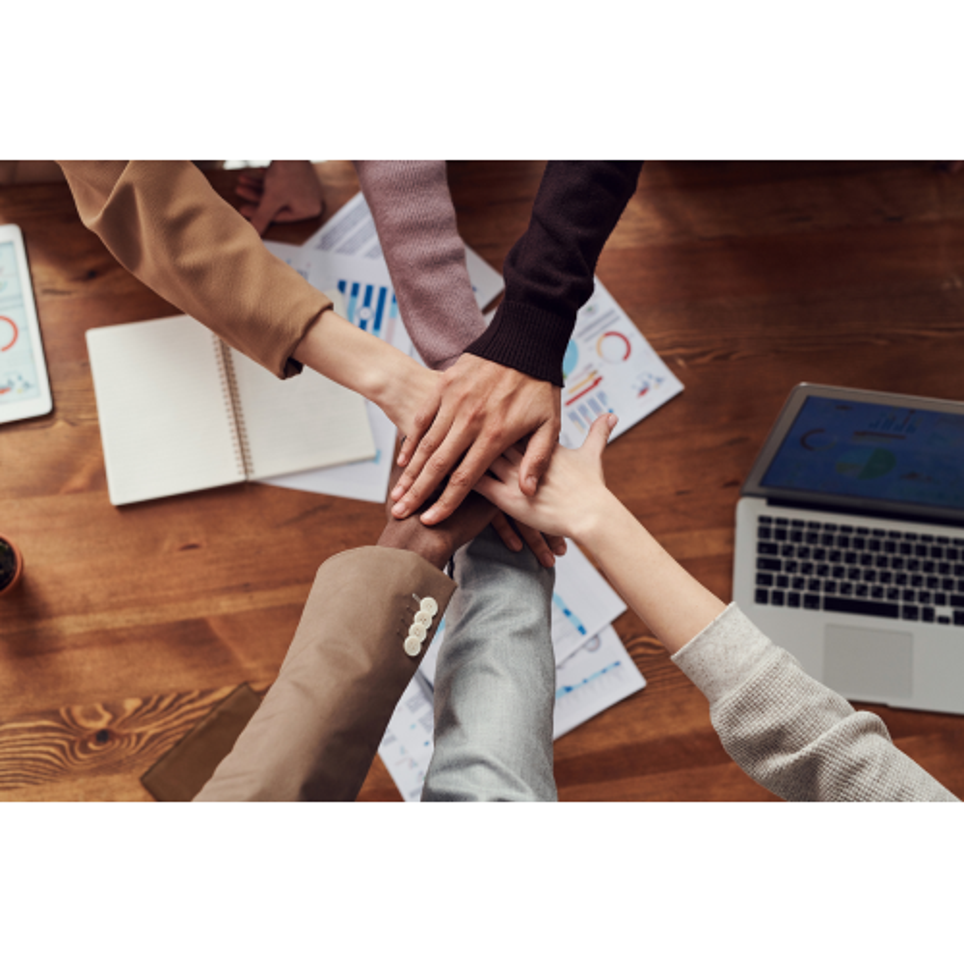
**Figure out whether the white notebook @ (211, 413) or the beige blazer sleeve @ (197, 253) is nearer the camera.**
the beige blazer sleeve

**If you stretched a string from the white notebook @ (211, 413) straight to the dark brown sweater sleeve @ (556, 265), how long would it be in cm?**
40.9 centimeters

**Find the depth of the pink knit sweater sleeve @ (423, 255). I need it in cm.**
105.7 centimeters

**Say whether the gray sweatshirt sleeve @ (795, 722) is located less than 100 centimeters from the camera that shot this. Answer yes or no.**
yes

**please estimate depth for the white paper @ (571, 710)
I need it in cm.**
111.7 centimeters

**How far from the pink knit sweater sleeve @ (423, 255) is the beige blazer sleeve @ (197, 253) in cm?**
21.9 centimeters

**depth from camera for the dark brown sweater sleeve @ (556, 265)
I need it in cm.**
100.4 centimeters

